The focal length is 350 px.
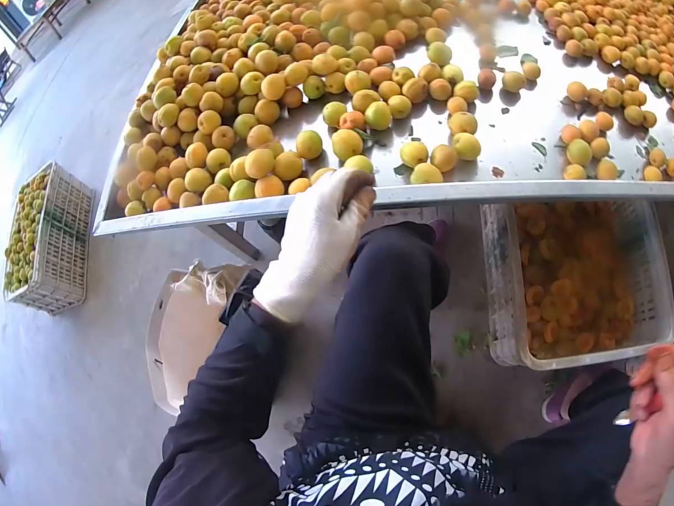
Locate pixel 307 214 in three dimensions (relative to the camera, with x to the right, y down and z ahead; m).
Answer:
(-0.027, -0.034, 0.313)

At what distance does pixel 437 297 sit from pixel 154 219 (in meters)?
0.47

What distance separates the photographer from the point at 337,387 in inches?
17.01

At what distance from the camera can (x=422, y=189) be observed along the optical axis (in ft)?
1.40

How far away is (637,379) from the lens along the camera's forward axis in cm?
20.1

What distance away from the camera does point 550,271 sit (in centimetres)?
62.5

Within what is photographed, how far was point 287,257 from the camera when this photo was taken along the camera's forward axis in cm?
32.6

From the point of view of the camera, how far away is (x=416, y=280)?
41.6cm

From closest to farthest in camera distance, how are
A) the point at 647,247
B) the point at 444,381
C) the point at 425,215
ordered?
the point at 647,247 < the point at 444,381 < the point at 425,215

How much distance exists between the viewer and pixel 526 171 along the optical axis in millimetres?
460

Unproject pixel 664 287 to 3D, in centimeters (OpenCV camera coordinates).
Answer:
(63.0, 7.2, 44.8)

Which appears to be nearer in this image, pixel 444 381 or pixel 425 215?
pixel 444 381

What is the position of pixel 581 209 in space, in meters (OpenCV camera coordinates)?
(0.557, -0.102, 0.651)

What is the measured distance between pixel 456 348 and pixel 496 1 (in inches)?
33.39

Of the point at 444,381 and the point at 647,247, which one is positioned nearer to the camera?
the point at 647,247

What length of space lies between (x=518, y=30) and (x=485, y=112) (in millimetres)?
288

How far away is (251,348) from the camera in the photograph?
30.8 centimetres

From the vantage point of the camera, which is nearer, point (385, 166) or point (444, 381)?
point (385, 166)

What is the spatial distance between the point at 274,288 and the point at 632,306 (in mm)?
739

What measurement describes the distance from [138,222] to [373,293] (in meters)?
0.42

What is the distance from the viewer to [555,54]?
543 millimetres

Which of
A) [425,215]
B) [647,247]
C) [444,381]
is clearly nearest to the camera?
[647,247]

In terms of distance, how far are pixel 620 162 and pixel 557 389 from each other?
53.8 centimetres
